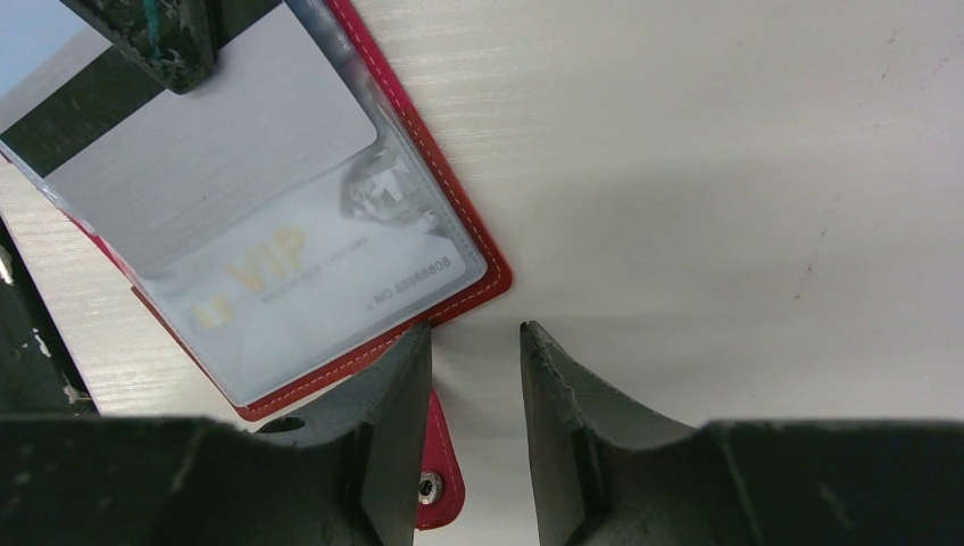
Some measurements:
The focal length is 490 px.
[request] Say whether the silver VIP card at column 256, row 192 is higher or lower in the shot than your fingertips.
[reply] higher
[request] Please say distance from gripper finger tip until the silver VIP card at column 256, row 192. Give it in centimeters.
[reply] 7.2
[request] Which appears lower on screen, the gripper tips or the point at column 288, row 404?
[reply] the point at column 288, row 404
